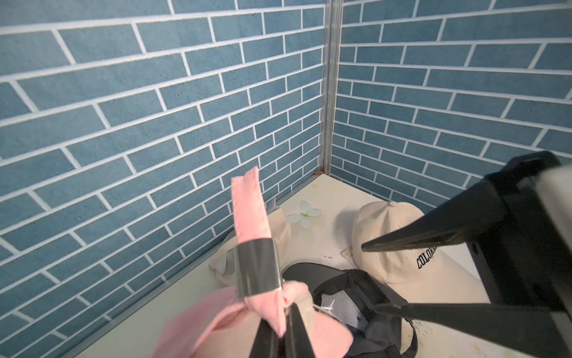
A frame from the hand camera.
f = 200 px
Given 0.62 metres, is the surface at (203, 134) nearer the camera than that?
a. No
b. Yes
b
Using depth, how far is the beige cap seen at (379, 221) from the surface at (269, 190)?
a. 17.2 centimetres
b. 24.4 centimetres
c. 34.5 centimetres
c
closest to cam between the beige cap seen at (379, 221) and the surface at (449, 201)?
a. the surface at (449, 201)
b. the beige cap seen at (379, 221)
a
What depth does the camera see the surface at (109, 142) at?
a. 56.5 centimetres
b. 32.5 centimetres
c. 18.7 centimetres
b
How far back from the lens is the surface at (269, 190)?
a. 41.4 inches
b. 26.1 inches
b
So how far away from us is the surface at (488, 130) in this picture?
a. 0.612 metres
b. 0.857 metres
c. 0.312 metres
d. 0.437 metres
d
